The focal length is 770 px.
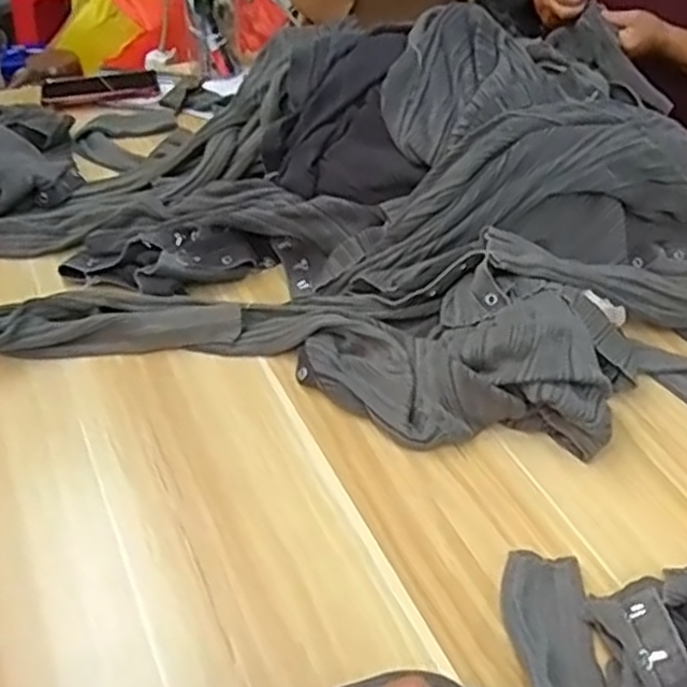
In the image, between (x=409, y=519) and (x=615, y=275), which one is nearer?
(x=409, y=519)

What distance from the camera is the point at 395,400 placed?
65.3 centimetres

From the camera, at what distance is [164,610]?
1.807 feet

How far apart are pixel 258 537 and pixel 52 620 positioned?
0.488ft

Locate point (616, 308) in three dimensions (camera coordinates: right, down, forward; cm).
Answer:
(24.9, -3.2, 69.3)

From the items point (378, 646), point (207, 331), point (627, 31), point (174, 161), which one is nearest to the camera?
point (378, 646)

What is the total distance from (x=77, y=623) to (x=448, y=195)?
19.10 inches

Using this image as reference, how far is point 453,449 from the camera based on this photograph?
647 mm

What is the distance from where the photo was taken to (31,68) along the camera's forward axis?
1.345 meters

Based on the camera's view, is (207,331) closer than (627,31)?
Yes

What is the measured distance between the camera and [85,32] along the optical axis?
4.326ft

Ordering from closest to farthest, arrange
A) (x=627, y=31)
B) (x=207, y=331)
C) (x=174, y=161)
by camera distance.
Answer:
(x=207, y=331)
(x=174, y=161)
(x=627, y=31)

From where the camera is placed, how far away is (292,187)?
818mm

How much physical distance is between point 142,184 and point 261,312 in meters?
0.288

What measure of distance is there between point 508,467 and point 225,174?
1.566 feet

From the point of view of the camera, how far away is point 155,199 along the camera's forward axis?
880mm

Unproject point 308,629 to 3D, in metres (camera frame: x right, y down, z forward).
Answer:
(-0.024, 0.197, 0.542)

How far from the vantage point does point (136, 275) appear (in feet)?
2.483

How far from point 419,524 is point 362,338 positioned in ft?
0.585

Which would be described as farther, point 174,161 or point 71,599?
point 174,161

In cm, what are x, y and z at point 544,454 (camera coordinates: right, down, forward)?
(17.0, 9.3, 64.7)

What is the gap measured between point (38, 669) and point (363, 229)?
1.571 feet

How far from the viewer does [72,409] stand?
2.163 ft
